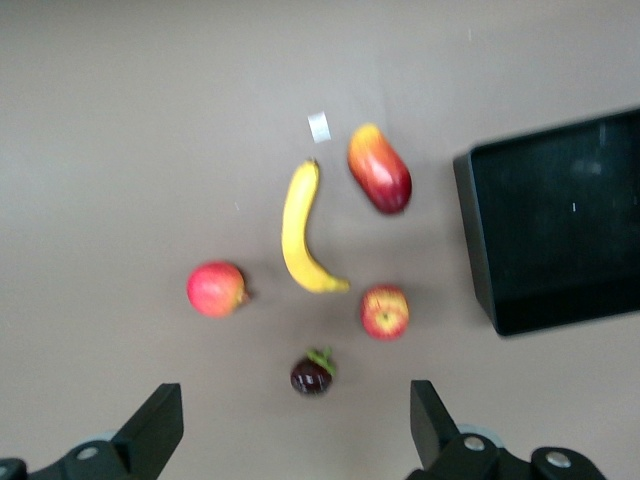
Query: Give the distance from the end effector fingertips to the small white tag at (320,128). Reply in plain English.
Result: The small white tag at (320,128) sits 0.429 m from the gripper's fingertips.
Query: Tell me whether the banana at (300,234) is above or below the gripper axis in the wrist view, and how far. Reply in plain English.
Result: The up/down offset of the banana at (300,234) from the tool axis, in the end effector's frame, is 0.043 m up.
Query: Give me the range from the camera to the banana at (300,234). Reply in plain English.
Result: From the lens, the banana at (300,234) is about 0.531 m away.
